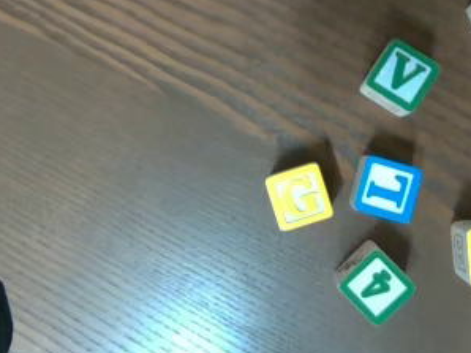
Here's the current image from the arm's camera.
[request] In Hebrew reading order, which of the blue block at (386, 185) or the yellow block at (296, 185) would be read last?
[reply] the yellow block
[request] If the image were mirrored left to right before planning, on which side, right or left, would the blue block at (386, 185) appear?
[reply] left
